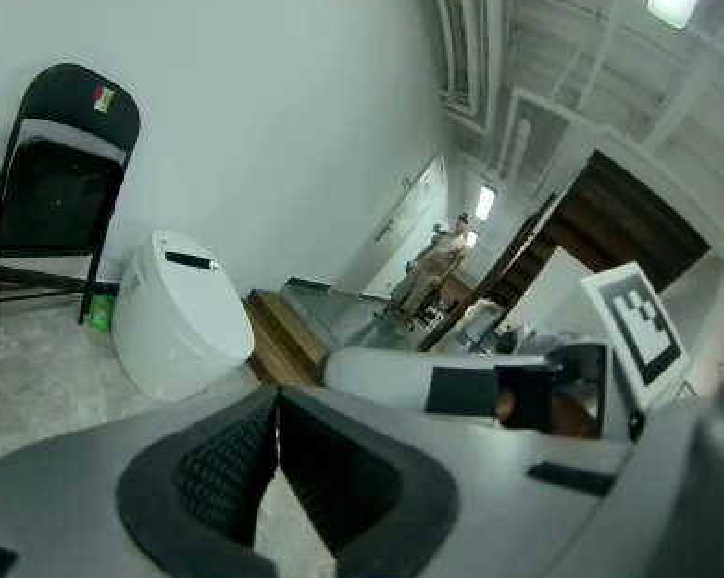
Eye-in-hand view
**From where the camera sits, does pixel x=378, y=117 lie nearer than pixel x=113, y=299? (Y/N)**
N

**which is deeper pixel x=447, y=82 or pixel x=439, y=23**
pixel x=447, y=82

**Which is the closer of the two, pixel x=339, y=341 or pixel x=249, y=45?**
pixel x=249, y=45

**Tell me the distance from the viewpoint to pixel x=249, y=343. (in m) Number only.**
1.0

